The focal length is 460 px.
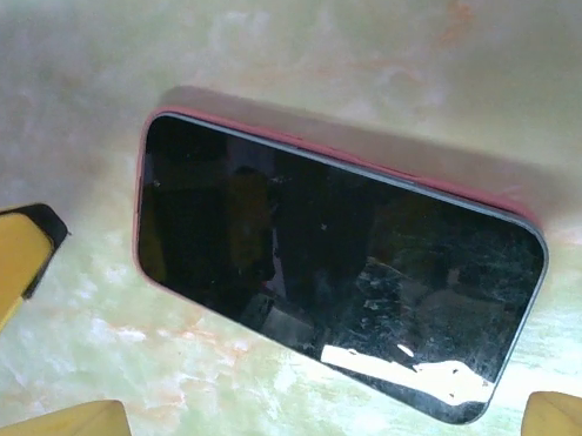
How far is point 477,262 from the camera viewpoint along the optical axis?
0.437 ft

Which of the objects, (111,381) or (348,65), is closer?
(348,65)

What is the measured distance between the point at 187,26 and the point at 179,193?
0.208ft

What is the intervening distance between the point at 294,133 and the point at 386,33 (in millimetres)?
45

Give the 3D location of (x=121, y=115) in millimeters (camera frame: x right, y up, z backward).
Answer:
(-72, 43, -201)

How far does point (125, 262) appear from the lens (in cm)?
21.8

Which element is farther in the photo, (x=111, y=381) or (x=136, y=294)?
(x=111, y=381)

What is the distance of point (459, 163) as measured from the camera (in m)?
0.144

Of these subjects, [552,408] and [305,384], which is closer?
[552,408]

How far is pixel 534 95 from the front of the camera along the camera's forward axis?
0.431 ft

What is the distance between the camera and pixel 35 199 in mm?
237

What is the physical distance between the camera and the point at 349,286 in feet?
0.509

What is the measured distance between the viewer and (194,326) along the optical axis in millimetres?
206

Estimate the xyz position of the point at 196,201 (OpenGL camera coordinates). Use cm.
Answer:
(-3.5, 0.6, -17.6)

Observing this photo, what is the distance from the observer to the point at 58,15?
0.677 feet

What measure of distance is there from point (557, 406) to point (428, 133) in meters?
0.092

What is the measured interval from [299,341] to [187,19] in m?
0.129

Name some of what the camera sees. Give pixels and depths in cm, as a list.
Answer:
- pink phone case [408, 174]: 15.1 cm
- black-screened phone [338, 297]: 15.8 cm
